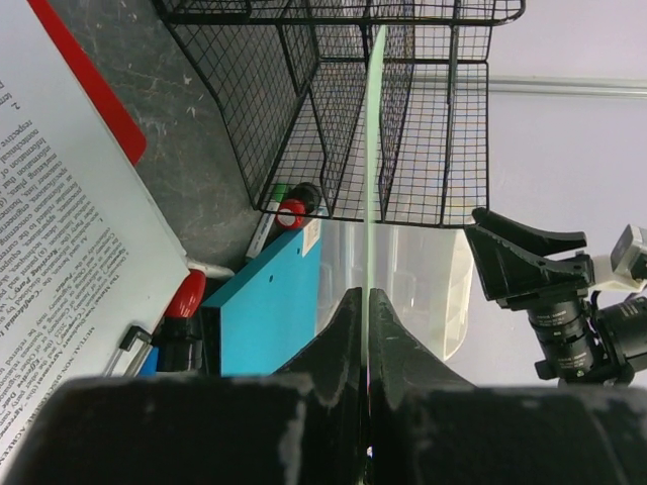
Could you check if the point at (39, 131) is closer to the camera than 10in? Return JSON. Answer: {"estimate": true}
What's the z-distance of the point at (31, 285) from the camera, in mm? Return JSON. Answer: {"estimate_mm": 209}
